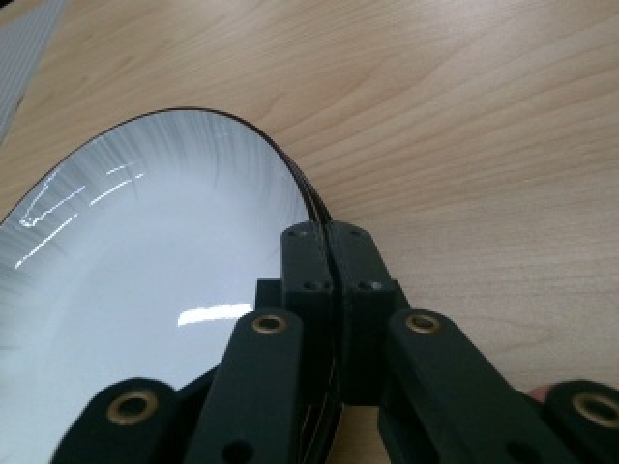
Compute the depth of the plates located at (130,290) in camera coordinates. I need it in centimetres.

The z-distance from the camera to the plates located at (130,290) is 18.2 centimetres.

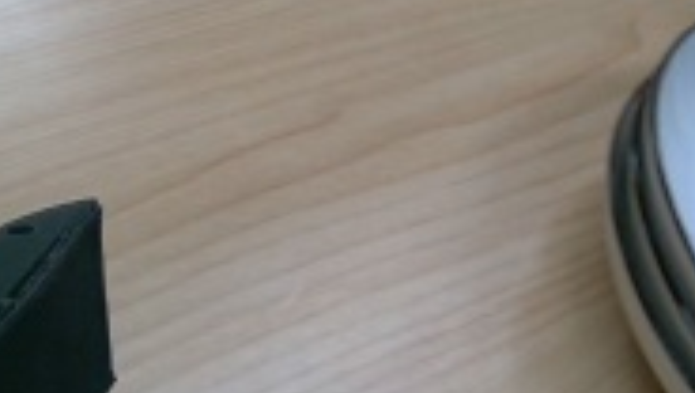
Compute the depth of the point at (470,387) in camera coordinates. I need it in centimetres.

The z-distance from the camera to the point at (470,387) is 19.2 centimetres.

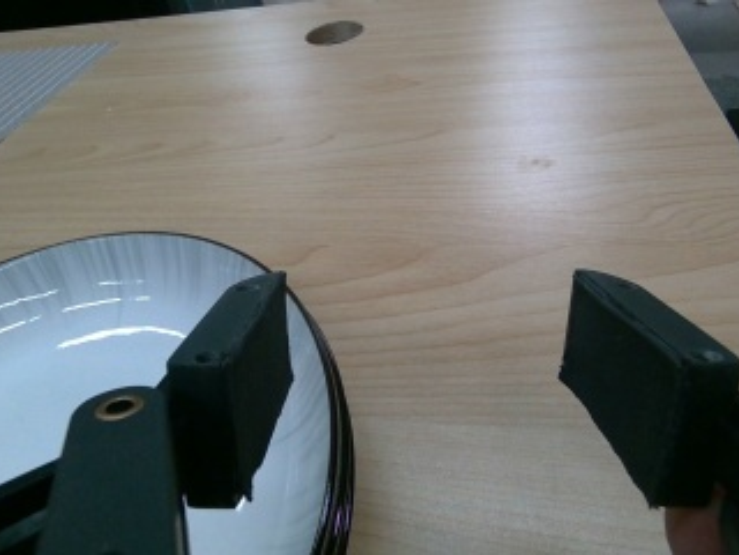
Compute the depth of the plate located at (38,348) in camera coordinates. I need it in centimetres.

The z-distance from the camera to the plate located at (38,348) is 18.8 centimetres.

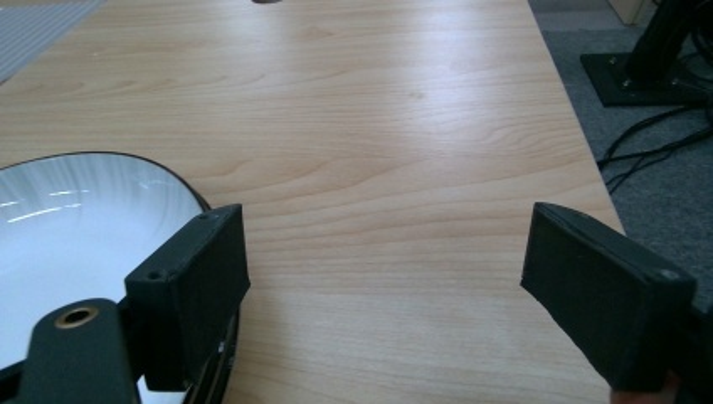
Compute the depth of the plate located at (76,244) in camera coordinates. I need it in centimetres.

The z-distance from the camera to the plate located at (76,244) is 17.5 centimetres.

